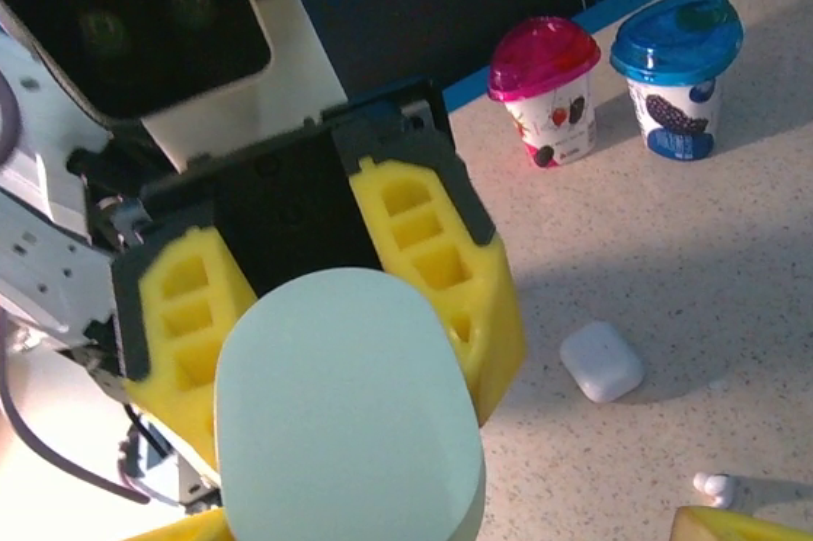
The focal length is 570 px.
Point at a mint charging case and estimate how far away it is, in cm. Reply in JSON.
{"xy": [346, 437], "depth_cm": 8.7}
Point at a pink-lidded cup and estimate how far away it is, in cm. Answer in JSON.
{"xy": [547, 90], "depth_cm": 47.7}
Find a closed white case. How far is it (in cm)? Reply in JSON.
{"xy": [601, 361], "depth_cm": 39.1}
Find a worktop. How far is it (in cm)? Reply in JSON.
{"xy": [805, 262], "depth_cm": 40.4}
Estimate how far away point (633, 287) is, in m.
0.443
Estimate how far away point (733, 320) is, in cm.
39.8
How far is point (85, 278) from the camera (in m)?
0.392
